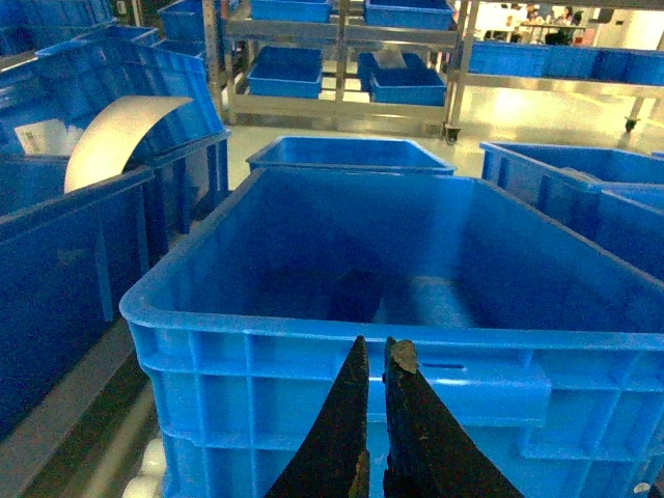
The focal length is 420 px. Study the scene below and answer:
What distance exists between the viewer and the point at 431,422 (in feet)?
0.239

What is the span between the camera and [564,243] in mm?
363

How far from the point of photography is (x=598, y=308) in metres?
0.314

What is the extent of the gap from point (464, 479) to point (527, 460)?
20.9cm

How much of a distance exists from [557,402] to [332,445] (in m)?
0.192

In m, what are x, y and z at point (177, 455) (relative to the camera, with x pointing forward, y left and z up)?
(0.234, 0.092, -0.112)

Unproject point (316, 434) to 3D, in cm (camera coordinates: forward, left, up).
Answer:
(7.0, 0.4, -3.0)

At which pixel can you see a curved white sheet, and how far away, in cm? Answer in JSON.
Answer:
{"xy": [119, 130], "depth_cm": 51.8}

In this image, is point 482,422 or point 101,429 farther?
point 101,429

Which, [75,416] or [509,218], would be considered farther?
[509,218]

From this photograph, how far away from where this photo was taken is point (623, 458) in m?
0.228

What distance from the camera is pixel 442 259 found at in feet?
2.053

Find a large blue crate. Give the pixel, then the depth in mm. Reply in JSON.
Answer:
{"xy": [311, 348], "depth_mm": 198}

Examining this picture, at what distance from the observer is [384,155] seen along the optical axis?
1010 millimetres

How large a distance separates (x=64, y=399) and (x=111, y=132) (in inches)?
12.98

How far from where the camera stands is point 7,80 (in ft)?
1.833

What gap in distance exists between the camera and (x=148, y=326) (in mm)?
189

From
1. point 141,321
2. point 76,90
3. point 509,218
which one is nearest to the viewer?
point 141,321

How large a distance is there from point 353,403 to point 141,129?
1.760ft
